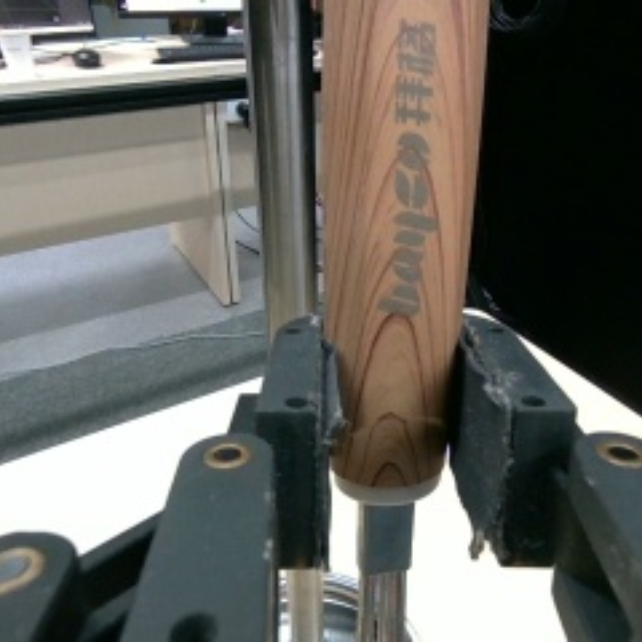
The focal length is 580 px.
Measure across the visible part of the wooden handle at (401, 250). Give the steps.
True size ≈ 2.3 cm
Opposite edges: (328, 248), (467, 252)
Size in pixels = √((467 − 328)² + (252 − 248)²) = 139 px
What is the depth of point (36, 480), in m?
0.47
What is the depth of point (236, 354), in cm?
165.0
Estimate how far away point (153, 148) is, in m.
1.50
